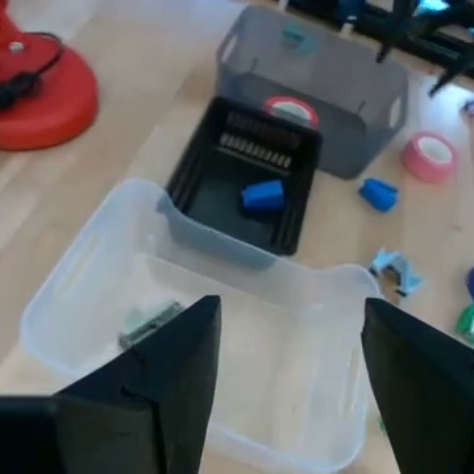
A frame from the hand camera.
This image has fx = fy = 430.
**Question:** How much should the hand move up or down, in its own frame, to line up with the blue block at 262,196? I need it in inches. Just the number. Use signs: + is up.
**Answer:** -1.6

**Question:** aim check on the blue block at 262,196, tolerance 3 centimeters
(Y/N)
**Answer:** N

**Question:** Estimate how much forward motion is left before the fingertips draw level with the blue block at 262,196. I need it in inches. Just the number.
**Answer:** 11.5

